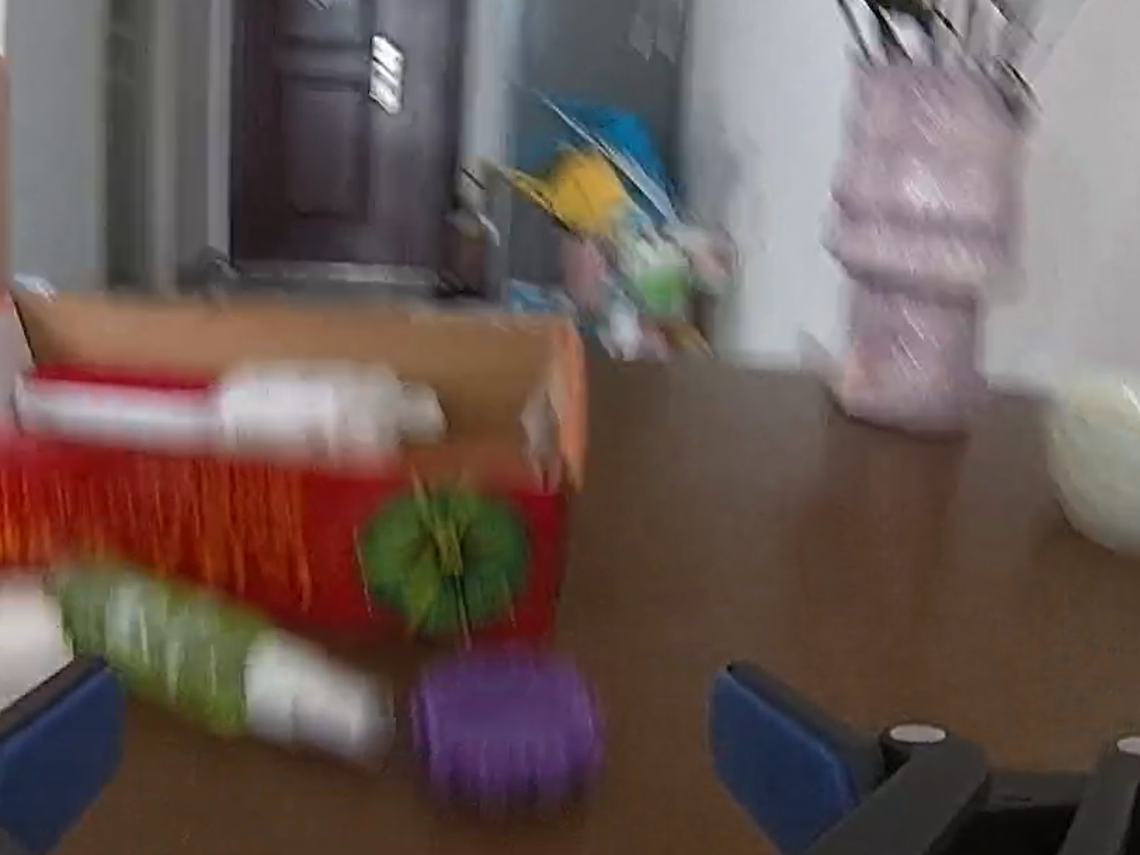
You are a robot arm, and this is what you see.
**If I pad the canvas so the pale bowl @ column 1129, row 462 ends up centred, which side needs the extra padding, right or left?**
Right.

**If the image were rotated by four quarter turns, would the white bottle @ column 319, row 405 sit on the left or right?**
Left.

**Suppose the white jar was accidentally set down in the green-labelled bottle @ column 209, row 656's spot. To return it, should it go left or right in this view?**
Left.

